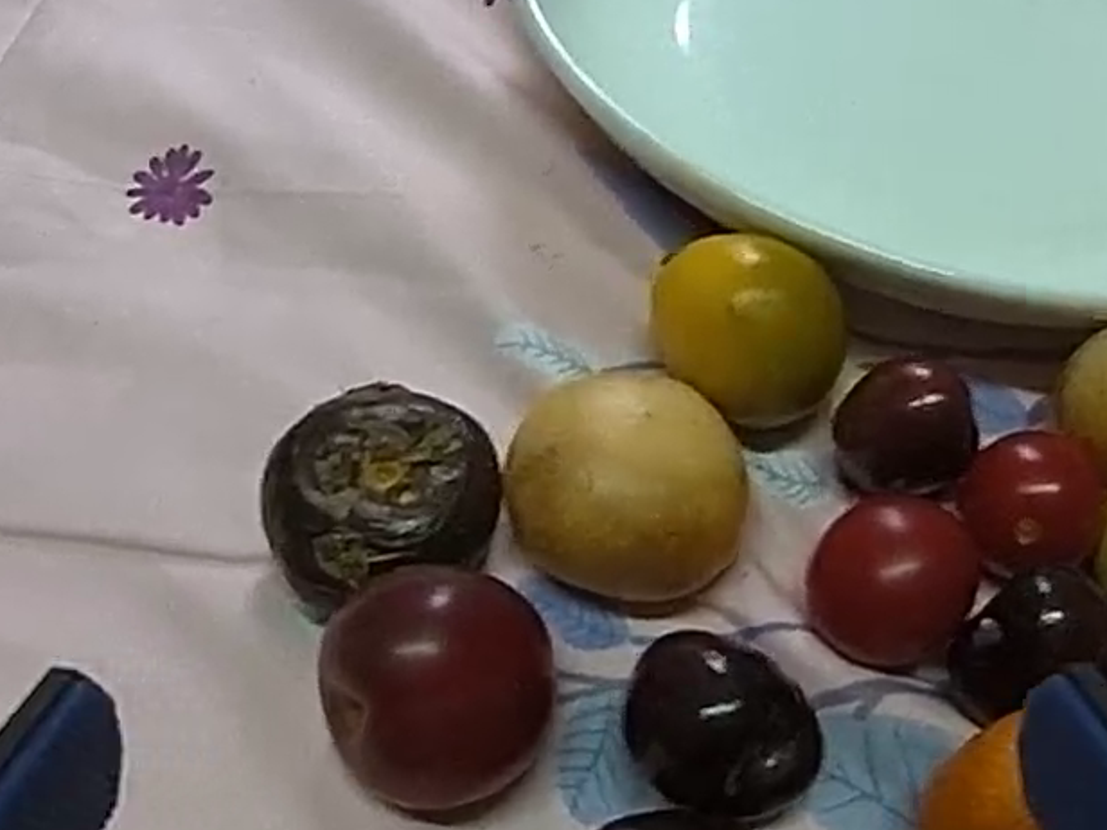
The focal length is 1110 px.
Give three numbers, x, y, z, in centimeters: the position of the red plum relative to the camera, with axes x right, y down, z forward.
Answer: (-2.0, 5.5, 16.3)
